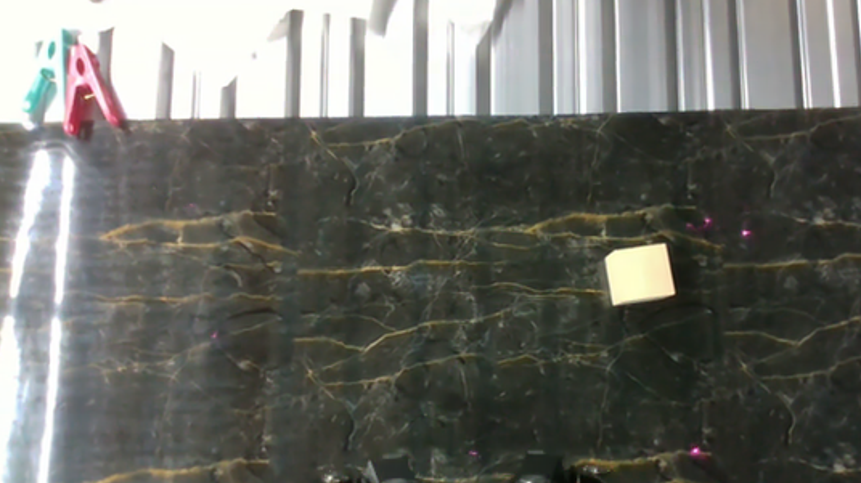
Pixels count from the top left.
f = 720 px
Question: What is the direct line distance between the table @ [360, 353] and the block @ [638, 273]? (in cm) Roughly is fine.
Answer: around 17 cm

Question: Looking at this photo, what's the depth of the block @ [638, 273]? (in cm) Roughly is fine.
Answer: around 42 cm

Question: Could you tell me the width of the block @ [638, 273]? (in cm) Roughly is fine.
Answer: around 4 cm

